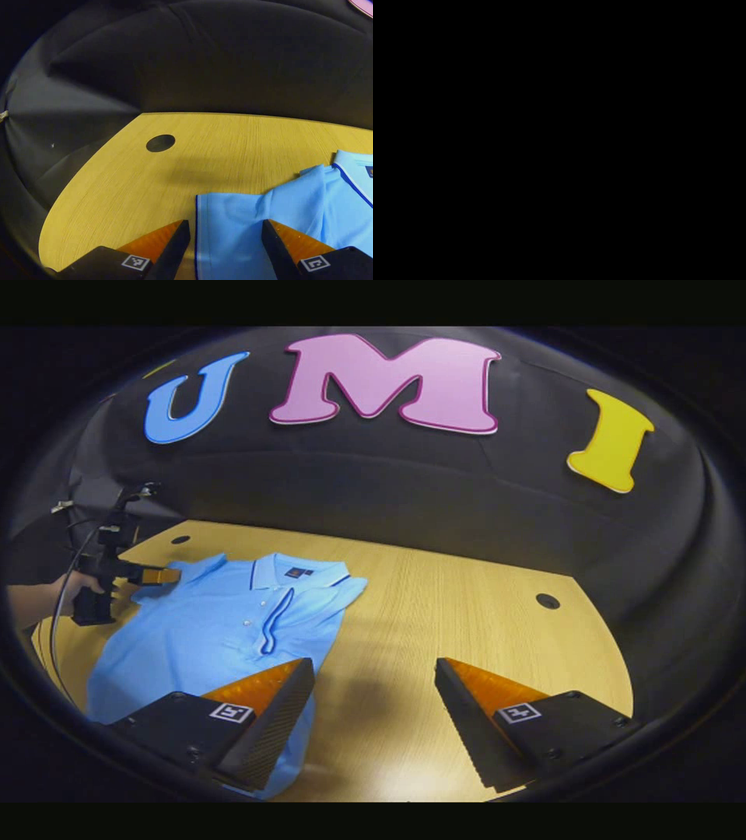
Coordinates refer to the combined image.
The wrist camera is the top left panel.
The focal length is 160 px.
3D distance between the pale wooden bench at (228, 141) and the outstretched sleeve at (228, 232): 14.5 cm
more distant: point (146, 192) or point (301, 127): point (301, 127)
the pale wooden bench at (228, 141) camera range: 22.3 cm
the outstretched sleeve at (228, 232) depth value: 11.1 cm
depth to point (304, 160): 16.3 cm
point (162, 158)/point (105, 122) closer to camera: point (162, 158)
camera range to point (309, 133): 20.8 cm
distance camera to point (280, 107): 24.9 cm
